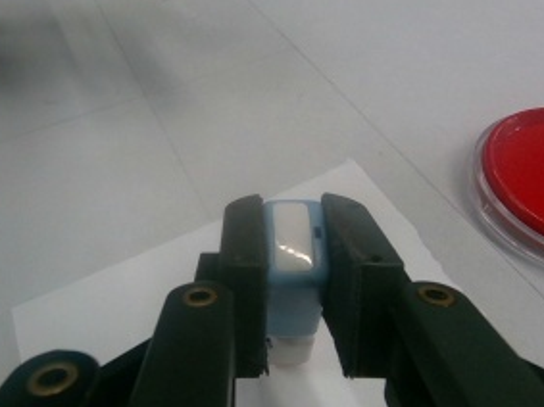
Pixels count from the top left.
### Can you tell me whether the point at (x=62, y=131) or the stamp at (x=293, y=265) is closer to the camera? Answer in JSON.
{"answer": "stamp at (x=293, y=265)"}

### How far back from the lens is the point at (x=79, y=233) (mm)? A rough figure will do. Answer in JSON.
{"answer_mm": 168}

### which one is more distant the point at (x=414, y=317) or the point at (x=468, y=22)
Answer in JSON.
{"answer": "point at (x=468, y=22)"}

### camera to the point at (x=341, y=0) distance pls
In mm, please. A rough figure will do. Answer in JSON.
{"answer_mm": 280}

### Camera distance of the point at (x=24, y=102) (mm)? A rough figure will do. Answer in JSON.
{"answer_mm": 219}

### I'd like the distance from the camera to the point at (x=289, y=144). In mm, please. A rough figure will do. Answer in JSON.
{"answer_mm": 199}

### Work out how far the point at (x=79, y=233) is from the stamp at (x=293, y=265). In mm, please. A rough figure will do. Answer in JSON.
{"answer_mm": 115}

